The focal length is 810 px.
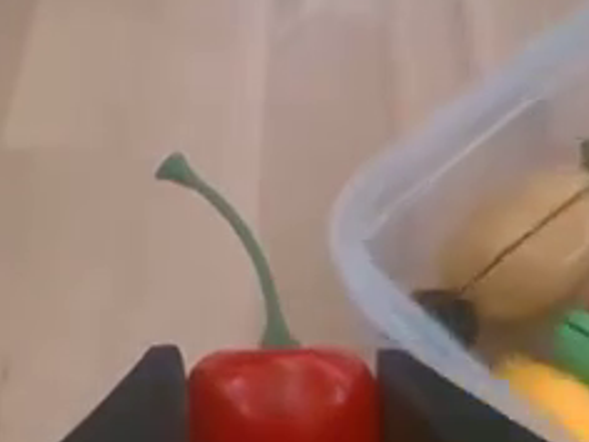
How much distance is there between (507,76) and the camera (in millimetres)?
329

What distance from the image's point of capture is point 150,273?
26.1cm

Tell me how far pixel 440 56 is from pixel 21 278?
0.610 feet

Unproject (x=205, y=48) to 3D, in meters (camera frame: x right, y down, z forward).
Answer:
(-0.036, -0.067, 0.320)

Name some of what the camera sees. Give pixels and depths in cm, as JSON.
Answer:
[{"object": "red cherry", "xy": [283, 440], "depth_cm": 9.4}, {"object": "green stem", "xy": [258, 265], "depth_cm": 26.9}]

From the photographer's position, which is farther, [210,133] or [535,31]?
[535,31]

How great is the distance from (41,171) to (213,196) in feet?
0.20

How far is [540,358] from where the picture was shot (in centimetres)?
24.7

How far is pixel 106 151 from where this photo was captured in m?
0.29

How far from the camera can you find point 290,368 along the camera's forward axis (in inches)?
3.84

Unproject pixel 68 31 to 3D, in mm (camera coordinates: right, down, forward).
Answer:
(-90, -75, 316)

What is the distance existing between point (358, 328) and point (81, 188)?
10.6cm

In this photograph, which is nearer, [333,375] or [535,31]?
[333,375]

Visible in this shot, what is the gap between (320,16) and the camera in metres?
0.34

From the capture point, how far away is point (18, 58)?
0.999ft

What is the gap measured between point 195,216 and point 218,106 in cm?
5.0

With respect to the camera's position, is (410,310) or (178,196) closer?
(410,310)

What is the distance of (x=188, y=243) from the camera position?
10.63 inches
